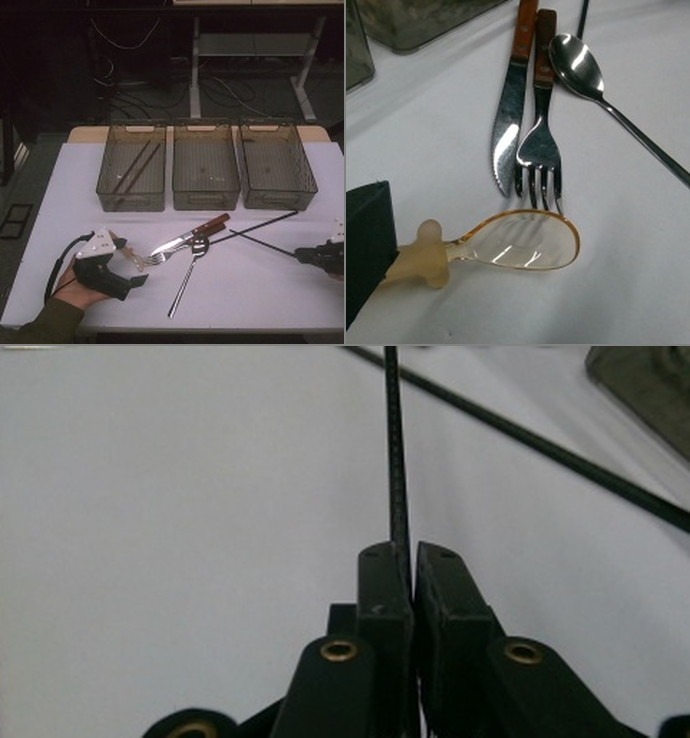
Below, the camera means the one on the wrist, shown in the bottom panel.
dist the surface at (x=318, y=353) to the surface at (x=433, y=599)	18.7 centimetres.
the surface at (x=353, y=351) depth value	22.8 centimetres.
Distance (the surface at (x=136, y=597), the surface at (x=568, y=380))	20.9 centimetres.
more distant: the surface at (x=136, y=597) or the surface at (x=5, y=450)	The surface at (x=5, y=450).
the surface at (x=433, y=599) z distance from camera	7.9 centimetres.
the surface at (x=568, y=380) or the surface at (x=231, y=585) nearer camera	The surface at (x=231, y=585).
estimated depth of the surface at (x=318, y=353)	23.0 centimetres.
point-to-point distance the surface at (x=231, y=585)–the surface at (x=5, y=450)	13.6 centimetres.
